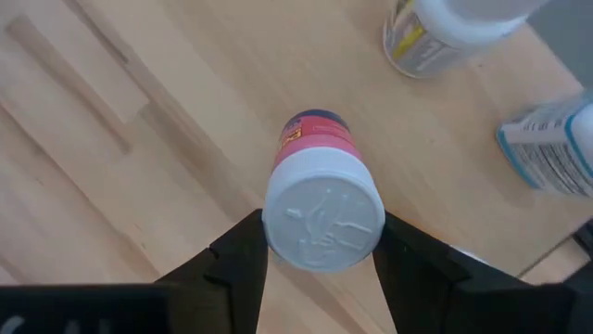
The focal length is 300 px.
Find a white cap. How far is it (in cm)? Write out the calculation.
Pixel: (324, 211)
Endpoints: (314, 271), (335, 148)
Size in the image = sqrt((335 - 314)^2 + (271 - 148)^2) = 125 px
Actual size ≈ 3.9 cm
Depth = focal length * actual size / size in the image = 300 * 3.9 / 125 = 9.4 cm
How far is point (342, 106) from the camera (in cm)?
19.2
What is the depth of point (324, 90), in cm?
19.2
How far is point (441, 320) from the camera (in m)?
0.064
